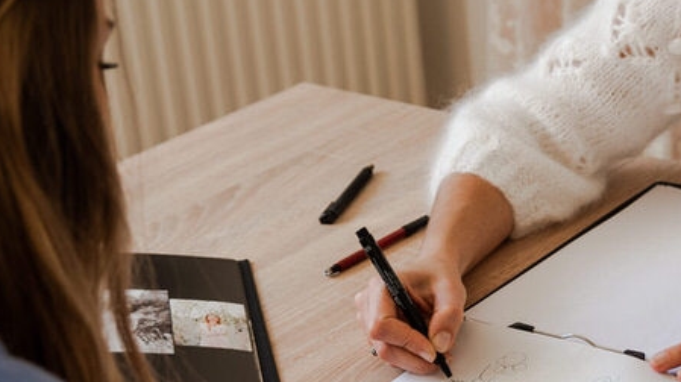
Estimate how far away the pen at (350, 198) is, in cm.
151.3
